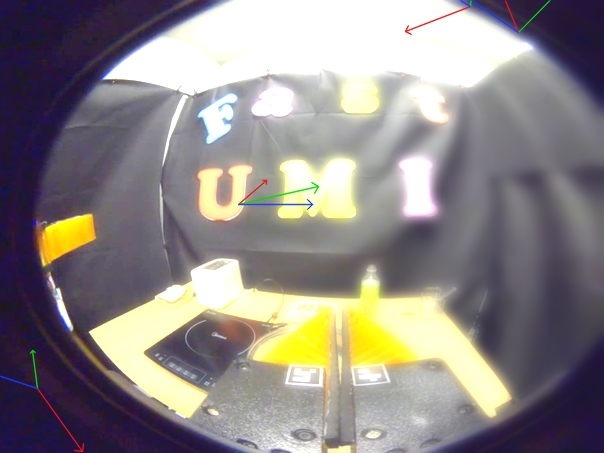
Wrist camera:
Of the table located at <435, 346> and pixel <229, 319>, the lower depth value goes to the table located at <435, 346>.
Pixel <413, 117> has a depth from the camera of 0.793 m.
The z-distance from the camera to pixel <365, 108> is 0.865 m.
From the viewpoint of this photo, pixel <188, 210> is 0.952 m away.
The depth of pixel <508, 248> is 0.549 m.
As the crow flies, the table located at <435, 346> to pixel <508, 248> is 0.652 m.
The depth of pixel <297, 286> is 0.968 m.
